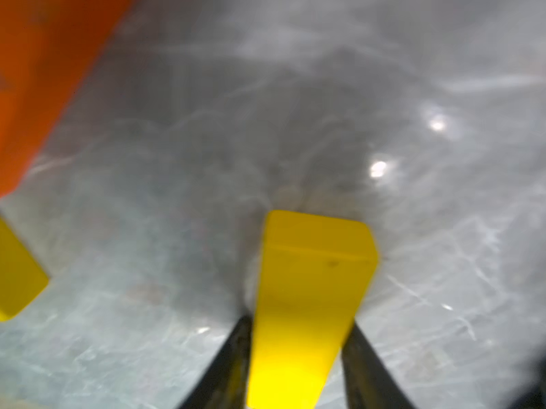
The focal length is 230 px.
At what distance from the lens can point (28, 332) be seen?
11.1 cm

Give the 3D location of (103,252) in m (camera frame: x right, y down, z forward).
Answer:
(-0.058, 0.015, 0.083)

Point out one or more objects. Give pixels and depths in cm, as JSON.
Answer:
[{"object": "short yellow block", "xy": [308, 283], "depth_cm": 6.4}]

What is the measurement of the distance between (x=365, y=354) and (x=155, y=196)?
0.077m

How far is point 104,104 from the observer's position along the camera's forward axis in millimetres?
57

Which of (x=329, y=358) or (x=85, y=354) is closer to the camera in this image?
(x=329, y=358)

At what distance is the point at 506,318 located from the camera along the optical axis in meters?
0.087

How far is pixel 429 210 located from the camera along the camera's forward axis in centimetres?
6.6

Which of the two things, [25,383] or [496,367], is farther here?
[25,383]

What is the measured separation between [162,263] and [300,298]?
5.0 cm

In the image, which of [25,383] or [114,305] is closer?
[114,305]

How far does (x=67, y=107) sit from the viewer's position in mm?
58

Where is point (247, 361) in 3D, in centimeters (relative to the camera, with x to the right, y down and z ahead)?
(-1.0, 5.9, 9.3)

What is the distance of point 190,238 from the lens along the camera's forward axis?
7.7cm

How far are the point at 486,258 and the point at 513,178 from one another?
0.092 feet

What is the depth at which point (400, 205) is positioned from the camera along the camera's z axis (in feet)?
0.215

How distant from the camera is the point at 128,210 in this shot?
0.238 feet

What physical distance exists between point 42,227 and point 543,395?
0.214 meters
